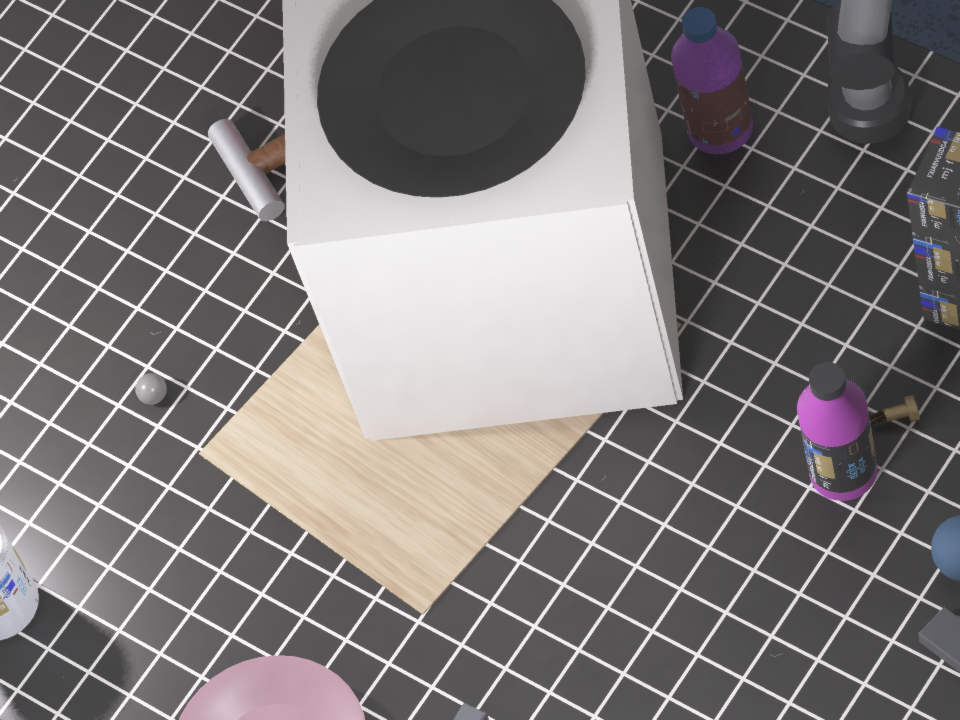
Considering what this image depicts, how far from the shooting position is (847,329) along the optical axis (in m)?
3.354

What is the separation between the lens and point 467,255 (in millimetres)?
3118

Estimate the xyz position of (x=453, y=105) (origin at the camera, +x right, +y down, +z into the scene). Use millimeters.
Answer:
(-22, -211, 3134)

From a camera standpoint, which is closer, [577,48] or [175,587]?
[577,48]

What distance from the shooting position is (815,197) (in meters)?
3.429

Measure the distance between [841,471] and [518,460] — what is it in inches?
11.72

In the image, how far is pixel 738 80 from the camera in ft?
11.135

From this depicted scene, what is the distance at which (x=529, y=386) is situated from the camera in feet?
10.844

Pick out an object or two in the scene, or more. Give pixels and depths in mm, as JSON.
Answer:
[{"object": "bottle", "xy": [711, 84], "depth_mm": 3373}, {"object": "plate", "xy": [450, 92], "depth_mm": 3141}]

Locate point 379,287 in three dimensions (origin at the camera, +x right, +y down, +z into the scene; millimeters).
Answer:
(-84, -60, 3155)

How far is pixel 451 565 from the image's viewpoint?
10.822 ft

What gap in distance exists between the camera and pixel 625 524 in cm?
329.3

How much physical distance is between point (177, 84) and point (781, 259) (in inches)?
24.50

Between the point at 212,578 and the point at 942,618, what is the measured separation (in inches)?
25.35

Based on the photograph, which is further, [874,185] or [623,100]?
[874,185]

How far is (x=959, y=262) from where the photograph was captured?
10.602ft

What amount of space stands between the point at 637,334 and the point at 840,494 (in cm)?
22.4
